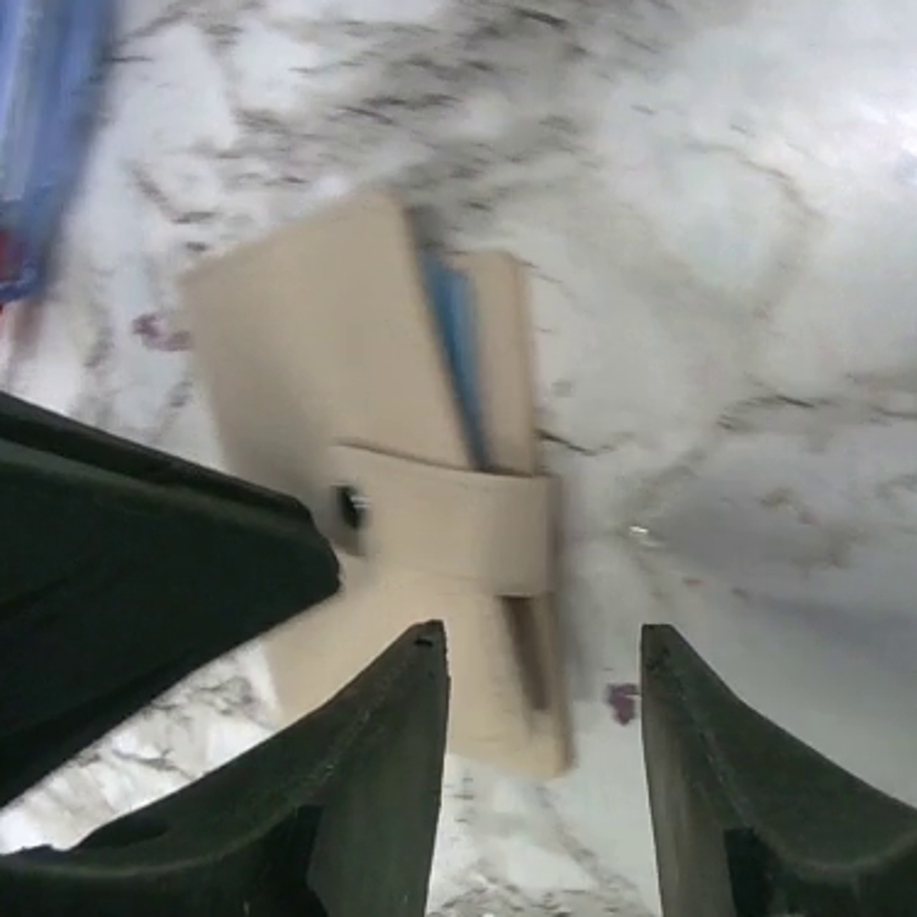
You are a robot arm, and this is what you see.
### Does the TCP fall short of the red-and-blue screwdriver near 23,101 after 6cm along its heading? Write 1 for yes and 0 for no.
1

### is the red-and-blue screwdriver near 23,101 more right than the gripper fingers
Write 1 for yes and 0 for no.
0

